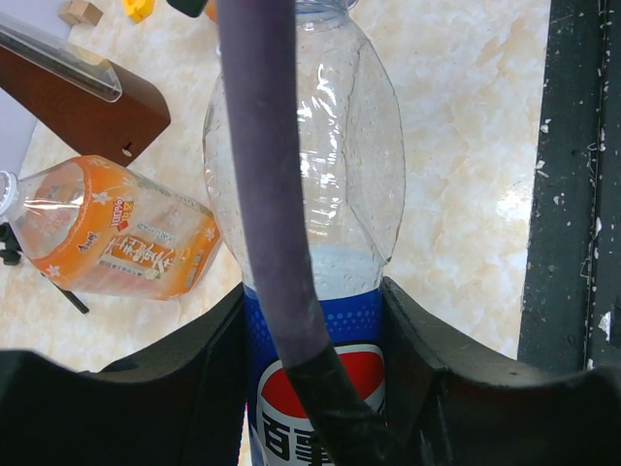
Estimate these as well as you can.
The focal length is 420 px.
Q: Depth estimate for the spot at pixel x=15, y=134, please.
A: About 0.640m
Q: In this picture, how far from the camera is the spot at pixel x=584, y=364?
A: About 0.263m
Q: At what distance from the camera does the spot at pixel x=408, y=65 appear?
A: About 0.380m
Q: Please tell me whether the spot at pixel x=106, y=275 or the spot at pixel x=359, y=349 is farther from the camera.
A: The spot at pixel x=106, y=275
